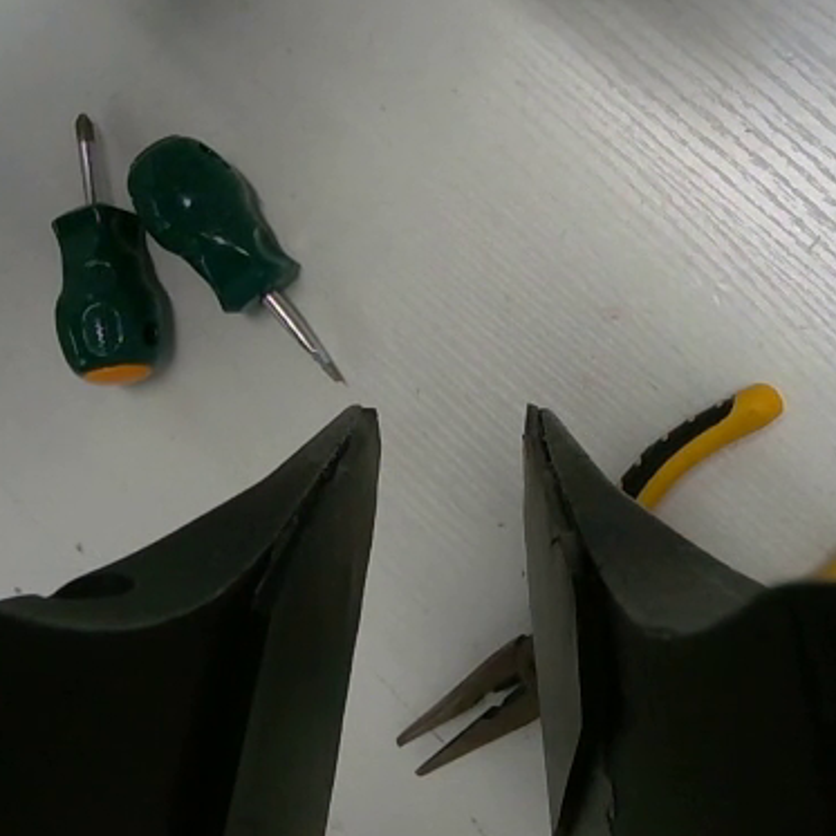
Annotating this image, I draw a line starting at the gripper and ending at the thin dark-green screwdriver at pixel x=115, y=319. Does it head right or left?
left
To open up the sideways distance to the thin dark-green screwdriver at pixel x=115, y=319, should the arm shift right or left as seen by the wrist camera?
right
